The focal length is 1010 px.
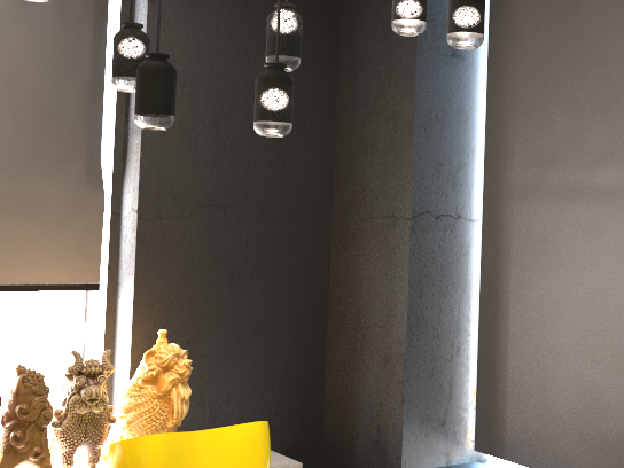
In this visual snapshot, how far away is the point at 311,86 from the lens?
5.34 metres

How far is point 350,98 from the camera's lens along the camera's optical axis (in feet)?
17.5

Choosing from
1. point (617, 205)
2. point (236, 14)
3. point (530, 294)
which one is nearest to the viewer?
point (617, 205)

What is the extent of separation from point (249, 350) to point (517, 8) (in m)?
2.17

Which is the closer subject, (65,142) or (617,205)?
(617,205)

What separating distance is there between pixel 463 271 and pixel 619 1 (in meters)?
1.52

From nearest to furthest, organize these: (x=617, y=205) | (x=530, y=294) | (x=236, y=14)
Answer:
(x=617, y=205), (x=530, y=294), (x=236, y=14)

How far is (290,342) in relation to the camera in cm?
534

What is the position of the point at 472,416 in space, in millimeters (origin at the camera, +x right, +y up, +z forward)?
(804, -915, 5127)

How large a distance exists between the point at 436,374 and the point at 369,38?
1735 mm

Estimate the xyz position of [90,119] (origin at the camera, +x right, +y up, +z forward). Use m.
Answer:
(-1.07, 0.55, 4.94)

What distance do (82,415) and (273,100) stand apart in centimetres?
188

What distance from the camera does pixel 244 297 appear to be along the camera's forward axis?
5.18 metres

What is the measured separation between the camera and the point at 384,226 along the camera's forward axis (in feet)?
16.6

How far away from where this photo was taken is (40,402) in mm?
4176

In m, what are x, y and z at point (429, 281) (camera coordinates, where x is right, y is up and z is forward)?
(0.57, -0.23, 4.95)

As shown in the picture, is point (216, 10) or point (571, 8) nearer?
point (571, 8)

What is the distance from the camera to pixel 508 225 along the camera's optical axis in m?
4.91

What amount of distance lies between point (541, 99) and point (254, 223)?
5.14 feet

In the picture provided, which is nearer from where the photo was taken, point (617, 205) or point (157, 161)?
point (617, 205)

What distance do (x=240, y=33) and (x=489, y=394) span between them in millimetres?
2183

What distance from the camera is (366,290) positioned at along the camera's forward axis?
517 cm

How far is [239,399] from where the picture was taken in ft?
17.0
